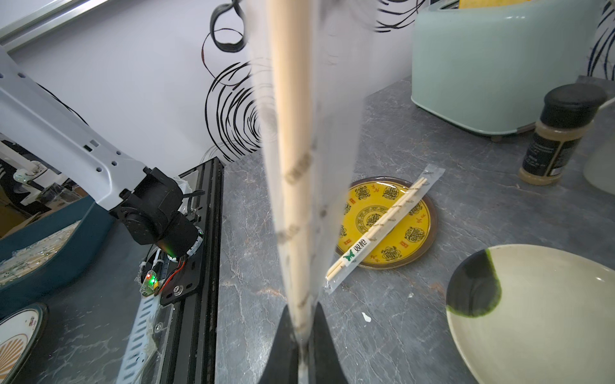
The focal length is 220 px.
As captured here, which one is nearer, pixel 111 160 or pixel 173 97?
pixel 111 160

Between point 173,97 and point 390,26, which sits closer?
point 173,97

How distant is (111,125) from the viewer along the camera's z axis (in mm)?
543

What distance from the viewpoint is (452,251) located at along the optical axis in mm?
255

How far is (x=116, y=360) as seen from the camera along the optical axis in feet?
0.99

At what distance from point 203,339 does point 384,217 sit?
0.931 feet

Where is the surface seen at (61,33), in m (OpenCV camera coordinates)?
(-0.487, -0.299, 0.435)

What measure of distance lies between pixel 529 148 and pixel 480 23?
0.533 feet

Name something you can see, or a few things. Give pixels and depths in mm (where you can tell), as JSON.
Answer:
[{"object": "dark-capped spice jar", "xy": [562, 133]}, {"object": "yellow plate", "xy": [412, 239], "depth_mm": 275}]

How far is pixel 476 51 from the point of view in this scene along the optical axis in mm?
295

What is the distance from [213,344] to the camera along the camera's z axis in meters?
0.28

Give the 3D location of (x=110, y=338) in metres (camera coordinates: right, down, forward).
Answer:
(-0.296, 0.213, 0.333)

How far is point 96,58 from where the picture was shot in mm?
469

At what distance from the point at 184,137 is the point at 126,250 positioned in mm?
299

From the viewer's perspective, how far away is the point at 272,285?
0.999 ft

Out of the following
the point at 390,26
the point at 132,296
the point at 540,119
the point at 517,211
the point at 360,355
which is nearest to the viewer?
the point at 360,355

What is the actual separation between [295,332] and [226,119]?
61.6cm

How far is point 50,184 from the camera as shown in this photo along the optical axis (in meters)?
0.66
